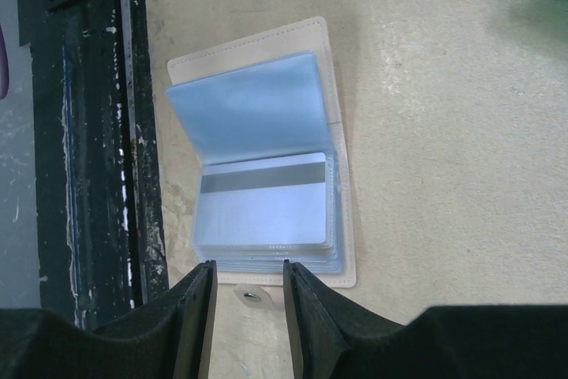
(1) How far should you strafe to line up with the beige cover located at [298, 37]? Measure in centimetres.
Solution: It comes to 3.4 cm to the right.
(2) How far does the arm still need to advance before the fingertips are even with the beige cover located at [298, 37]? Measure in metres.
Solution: It's 0.154 m.
